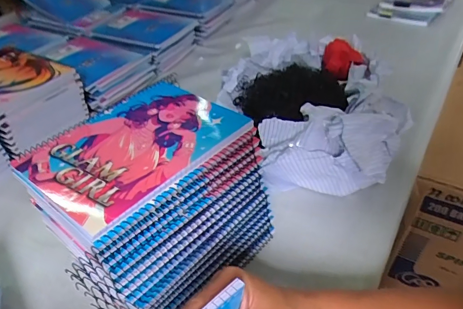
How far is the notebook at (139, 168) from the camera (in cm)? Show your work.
Endpoints: (12, 168), (250, 121)
Actual size: about 24.0 cm
Size in the image = sqrt((250 - 12)^2 + (168 - 121)^2) = 243 px
Focal length: about 370 px
Distance = focal length * actual size / size in the image = 370 * 24.0 / 243 = 36.5 cm
